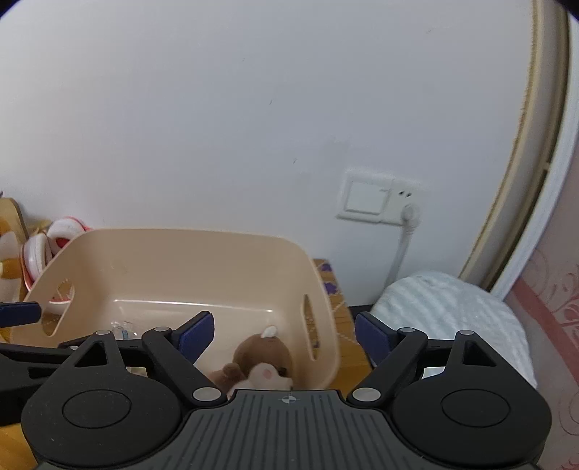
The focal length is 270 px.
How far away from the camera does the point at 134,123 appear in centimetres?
31.4

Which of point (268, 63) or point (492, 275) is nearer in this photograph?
point (268, 63)

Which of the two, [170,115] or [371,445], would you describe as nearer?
[371,445]

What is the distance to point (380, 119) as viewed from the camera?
365mm

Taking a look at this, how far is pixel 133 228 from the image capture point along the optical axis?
287mm

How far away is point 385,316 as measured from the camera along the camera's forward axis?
0.372 meters

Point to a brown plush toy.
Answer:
(258, 365)

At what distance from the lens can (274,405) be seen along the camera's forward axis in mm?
54

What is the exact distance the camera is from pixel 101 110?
0.288 meters

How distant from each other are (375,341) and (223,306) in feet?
0.918

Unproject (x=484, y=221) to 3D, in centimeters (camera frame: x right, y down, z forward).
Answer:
(46.4, -8.0, 51.2)

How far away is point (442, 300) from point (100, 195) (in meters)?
0.569

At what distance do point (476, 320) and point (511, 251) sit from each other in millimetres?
317

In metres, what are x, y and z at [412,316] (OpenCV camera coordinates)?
(0.177, 0.087, 0.352)

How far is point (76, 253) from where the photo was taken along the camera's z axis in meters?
0.252

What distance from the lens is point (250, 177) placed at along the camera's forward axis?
1.302 feet

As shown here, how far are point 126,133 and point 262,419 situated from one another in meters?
0.418

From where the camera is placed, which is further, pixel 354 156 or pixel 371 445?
pixel 354 156
